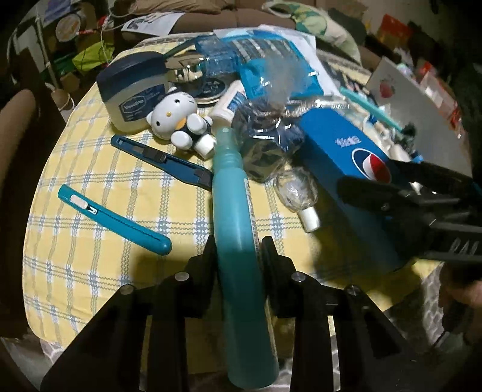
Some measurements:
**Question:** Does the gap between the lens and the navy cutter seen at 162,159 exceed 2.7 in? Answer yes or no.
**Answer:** yes

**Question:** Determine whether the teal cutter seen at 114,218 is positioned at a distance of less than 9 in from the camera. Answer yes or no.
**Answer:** yes

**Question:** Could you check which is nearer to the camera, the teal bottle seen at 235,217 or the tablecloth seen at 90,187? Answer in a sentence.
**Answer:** The nearer one is the teal bottle.

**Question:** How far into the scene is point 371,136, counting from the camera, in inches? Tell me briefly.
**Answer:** Around 7.0 in.

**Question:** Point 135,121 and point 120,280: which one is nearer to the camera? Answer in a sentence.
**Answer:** I'd say point 120,280.

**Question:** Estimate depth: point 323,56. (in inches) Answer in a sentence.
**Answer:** The depth is 15.7 in.

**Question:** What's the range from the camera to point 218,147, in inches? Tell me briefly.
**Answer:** 5.4 in, roughly.

